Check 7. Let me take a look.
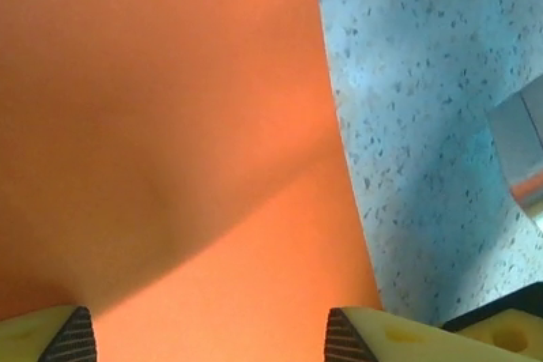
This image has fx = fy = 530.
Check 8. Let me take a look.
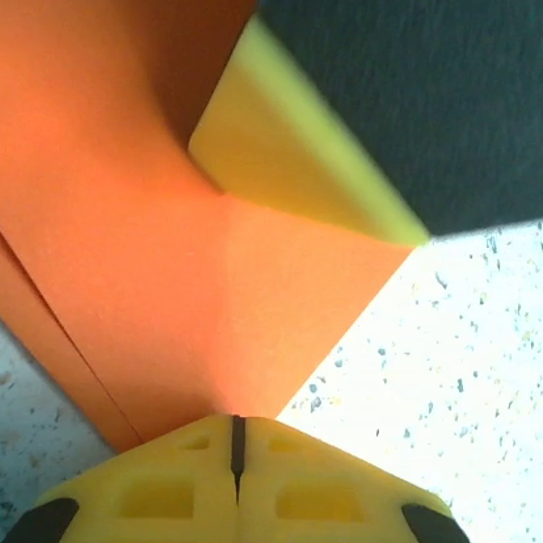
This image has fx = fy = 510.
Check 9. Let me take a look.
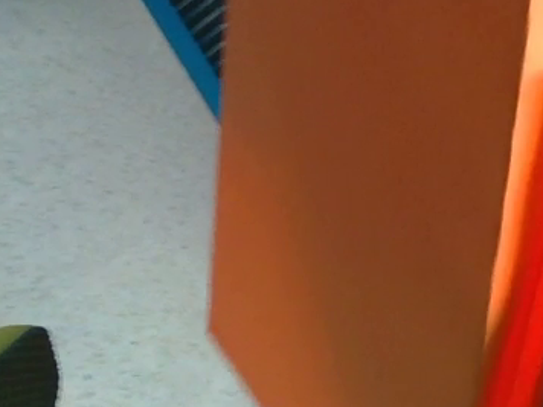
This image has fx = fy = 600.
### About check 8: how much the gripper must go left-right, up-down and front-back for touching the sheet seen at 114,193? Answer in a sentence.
The move is 0.021 meters left, 0.044 meters up and 0.011 meters forward.

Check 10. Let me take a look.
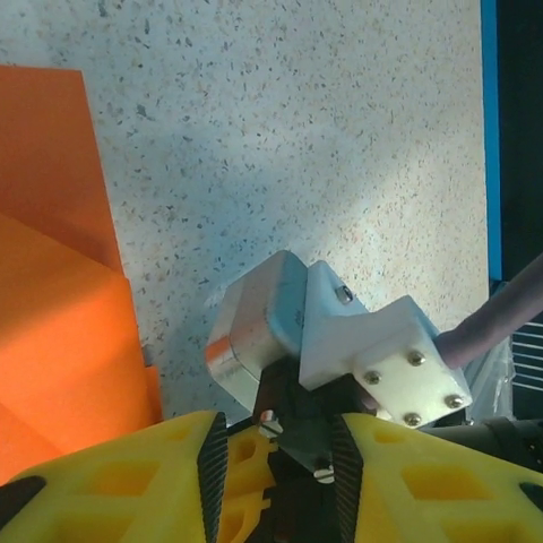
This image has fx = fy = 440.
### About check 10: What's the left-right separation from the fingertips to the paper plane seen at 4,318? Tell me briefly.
0.078 meters left or so.

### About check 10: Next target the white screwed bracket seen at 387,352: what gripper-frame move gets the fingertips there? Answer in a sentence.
You'd move 0.020 meters right, 0.022 meters up and 0.000 meters back.

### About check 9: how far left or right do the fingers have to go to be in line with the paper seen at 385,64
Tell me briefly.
0.012 meters right.

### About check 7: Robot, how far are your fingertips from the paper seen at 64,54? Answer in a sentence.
The gap is 0.053 meters.

